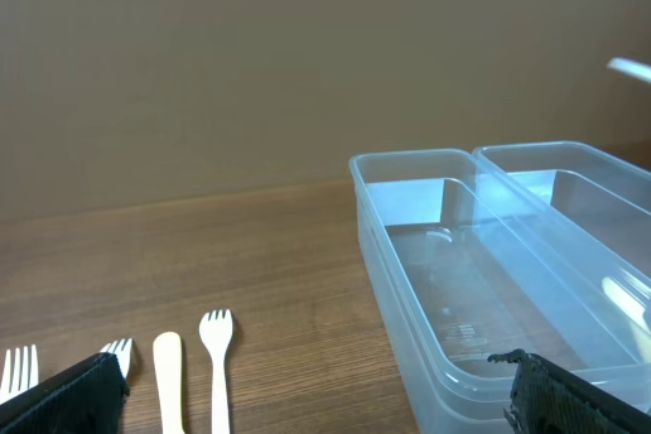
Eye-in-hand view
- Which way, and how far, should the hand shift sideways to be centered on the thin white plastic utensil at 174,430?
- 3.8 inches left
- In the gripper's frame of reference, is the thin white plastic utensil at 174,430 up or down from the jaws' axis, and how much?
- 6.7 inches down
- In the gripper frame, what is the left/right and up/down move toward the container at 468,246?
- 6.6 inches right, 5.8 inches down
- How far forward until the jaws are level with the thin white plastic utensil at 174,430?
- 4.5 inches
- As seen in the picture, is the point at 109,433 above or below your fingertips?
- below
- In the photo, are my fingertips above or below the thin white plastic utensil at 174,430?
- above
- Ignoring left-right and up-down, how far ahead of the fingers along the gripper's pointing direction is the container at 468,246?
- 13.1 inches
